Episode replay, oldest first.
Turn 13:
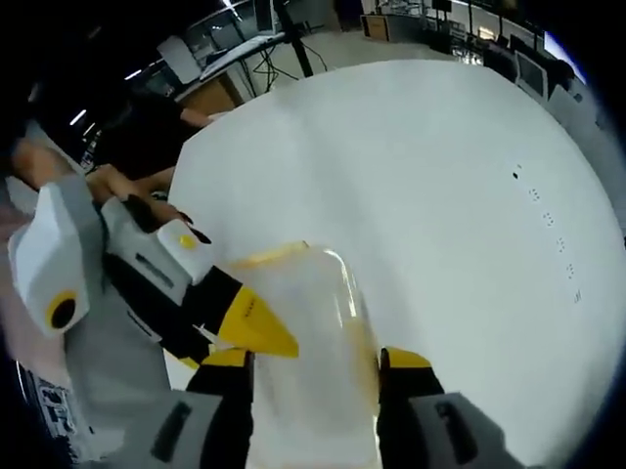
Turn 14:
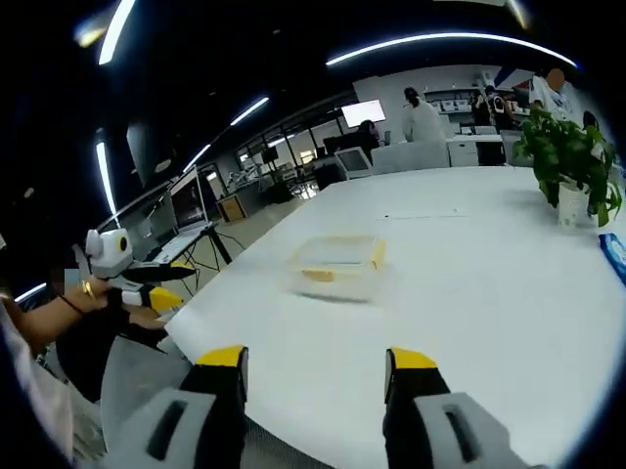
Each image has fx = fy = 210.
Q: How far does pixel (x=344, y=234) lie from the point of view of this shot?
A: 57.7 cm.
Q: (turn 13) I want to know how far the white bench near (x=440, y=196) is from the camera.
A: 20.4 cm.
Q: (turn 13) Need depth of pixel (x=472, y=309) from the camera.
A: 15.3 cm.
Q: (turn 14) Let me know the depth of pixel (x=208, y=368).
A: 7.6 cm.
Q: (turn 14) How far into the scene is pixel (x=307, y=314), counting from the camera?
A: 35.1 cm.
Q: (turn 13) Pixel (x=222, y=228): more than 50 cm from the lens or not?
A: No.
